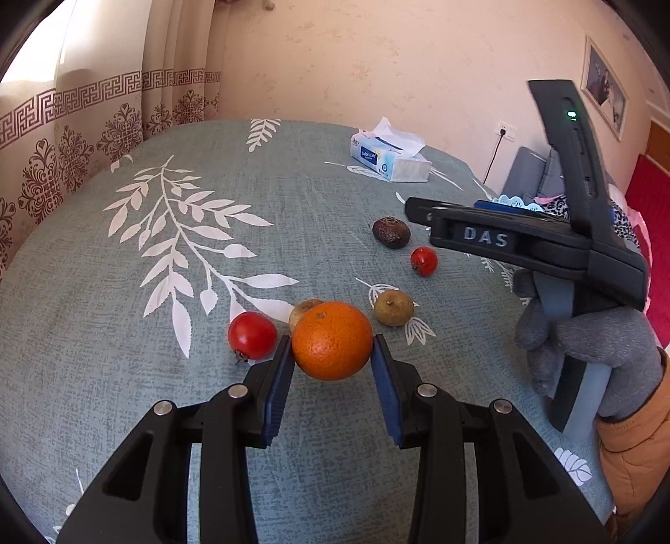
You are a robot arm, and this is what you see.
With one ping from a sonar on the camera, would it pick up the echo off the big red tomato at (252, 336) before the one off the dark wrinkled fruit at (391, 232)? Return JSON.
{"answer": "yes"}

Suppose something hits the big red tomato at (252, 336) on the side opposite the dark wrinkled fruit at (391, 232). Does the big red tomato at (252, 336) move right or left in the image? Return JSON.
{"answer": "right"}

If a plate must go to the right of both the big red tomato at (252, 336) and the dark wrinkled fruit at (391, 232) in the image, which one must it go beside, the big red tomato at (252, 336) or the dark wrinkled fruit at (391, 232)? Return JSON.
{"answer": "the dark wrinkled fruit"}

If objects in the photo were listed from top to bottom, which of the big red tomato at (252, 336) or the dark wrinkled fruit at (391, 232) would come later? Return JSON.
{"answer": "the big red tomato"}

